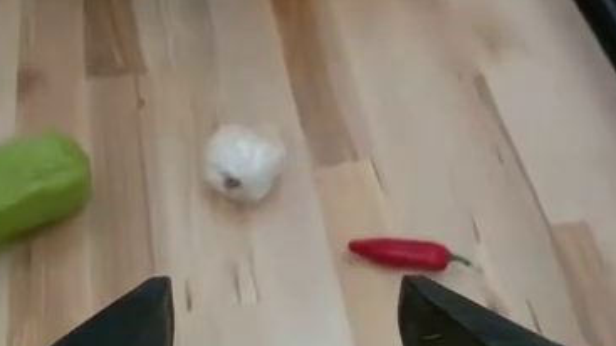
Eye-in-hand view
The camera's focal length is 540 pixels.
1. If you numbered the red chili @ column 407, row 254 and the garlic bulb from right to left, which would get number 1: the garlic bulb or the red chili @ column 407, row 254?
the red chili
2. If you cut the photo vertically between the red chili @ column 407, row 254 and the garlic bulb, would the garlic bulb be on the right-hand piece?
no
